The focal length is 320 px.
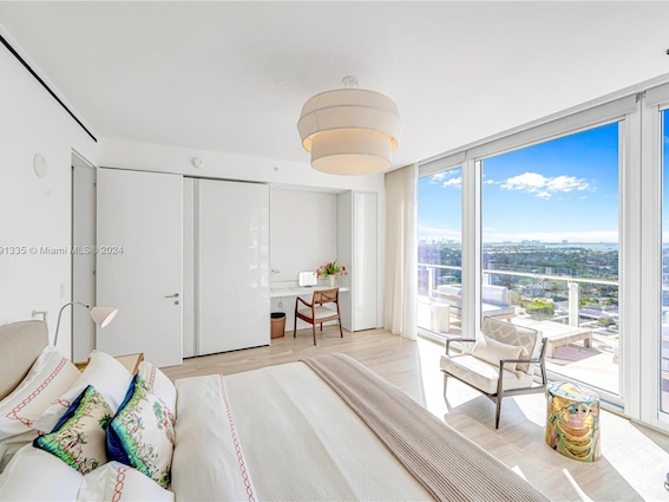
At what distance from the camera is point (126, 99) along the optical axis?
8.81 feet

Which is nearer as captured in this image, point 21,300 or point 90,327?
point 21,300

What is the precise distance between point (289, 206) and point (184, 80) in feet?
9.65

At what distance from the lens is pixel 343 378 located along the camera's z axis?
2144 millimetres

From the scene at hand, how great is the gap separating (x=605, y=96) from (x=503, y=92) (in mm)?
903

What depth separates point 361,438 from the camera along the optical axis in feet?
4.97

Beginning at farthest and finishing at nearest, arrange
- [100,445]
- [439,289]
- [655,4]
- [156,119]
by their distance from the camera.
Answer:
[439,289], [156,119], [655,4], [100,445]

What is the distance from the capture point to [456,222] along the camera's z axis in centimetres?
420

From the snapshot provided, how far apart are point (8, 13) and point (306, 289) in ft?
12.9

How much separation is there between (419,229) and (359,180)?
1231 mm

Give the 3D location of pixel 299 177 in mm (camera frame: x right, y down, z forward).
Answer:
(-495, -1055, 4639)

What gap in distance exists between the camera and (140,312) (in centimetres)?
365

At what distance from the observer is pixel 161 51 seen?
6.53 ft

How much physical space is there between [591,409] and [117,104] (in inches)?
167

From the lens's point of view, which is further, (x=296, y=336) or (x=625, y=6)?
(x=296, y=336)

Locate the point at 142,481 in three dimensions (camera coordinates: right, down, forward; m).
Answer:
(-0.60, 0.73, 1.04)

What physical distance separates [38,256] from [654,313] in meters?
4.36

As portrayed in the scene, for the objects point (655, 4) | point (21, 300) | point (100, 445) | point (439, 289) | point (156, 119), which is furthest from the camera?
point (439, 289)

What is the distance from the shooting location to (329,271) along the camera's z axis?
5.24 m

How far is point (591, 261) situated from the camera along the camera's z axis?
9.23ft

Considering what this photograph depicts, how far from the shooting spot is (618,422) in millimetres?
2449

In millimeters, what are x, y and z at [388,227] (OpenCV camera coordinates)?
(894, -386, 5154)

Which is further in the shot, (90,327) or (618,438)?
(90,327)
